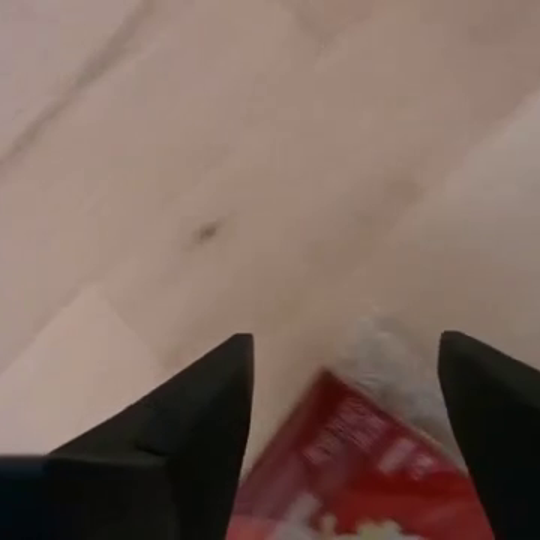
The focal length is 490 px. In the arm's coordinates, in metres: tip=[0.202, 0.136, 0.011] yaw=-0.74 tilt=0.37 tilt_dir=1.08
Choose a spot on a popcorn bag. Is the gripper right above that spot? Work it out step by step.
Popcorn bag: pixel (354, 477)
Going straight down, the gripper lands at: (349, 347)
Offset right in the image ≈ 0.001 m
Offset up in the image ≈ -0.031 m
Image right, in the arm's axes = (cos(yaw), sin(yaw)) = (cos(-0.74), sin(-0.74)) = (0.738, -0.674)
Image up, in the arm's axes = (-sin(yaw), cos(yaw)) = (0.674, 0.738)
Move = offset right × image right + offset up × image up = 0.001 × (0.738, -0.674) + (-0.031) × (0.674, 0.738) = (-0.020, -0.024) m
New position = tip + move = (0.202, 0.136) + (-0.020, -0.024) = (0.182, 0.112) m
Distance to move = √((-0.020)² + (-0.024)²) = 0.031 m
Lined up (within 0.02 m)? 0.031 ≥ 0.02, so no
